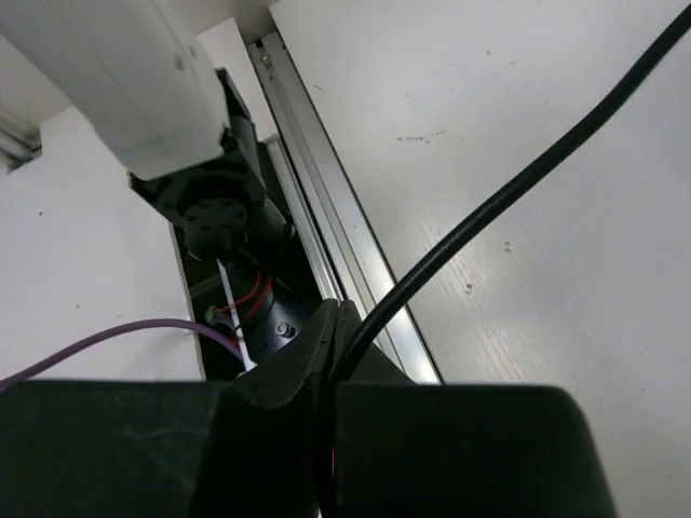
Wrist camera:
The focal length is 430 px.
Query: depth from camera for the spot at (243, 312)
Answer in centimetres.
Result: 33.9cm.
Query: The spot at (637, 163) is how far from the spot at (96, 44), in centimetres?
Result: 33.6cm.
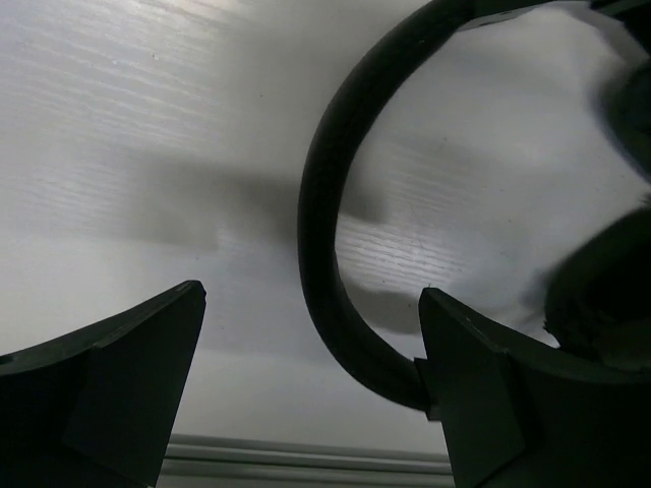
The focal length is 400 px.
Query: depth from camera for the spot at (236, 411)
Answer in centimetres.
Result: 21.4cm.
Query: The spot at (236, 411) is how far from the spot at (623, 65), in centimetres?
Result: 23.6cm.
